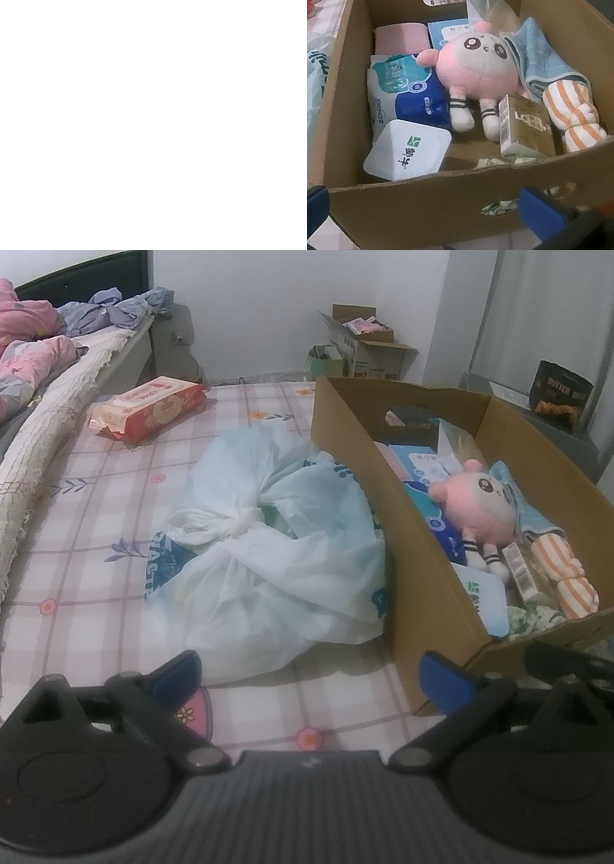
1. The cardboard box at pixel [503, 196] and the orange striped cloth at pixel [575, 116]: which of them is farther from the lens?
orange striped cloth
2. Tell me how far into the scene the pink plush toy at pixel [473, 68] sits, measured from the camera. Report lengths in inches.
12.3
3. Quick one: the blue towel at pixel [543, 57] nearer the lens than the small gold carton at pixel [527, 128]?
No.
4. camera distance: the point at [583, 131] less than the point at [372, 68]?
Yes.
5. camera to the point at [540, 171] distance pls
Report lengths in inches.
6.9
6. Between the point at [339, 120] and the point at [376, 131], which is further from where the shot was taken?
point at [376, 131]
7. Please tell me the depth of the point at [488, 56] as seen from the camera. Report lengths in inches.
12.3
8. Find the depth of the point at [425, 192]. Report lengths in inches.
6.7
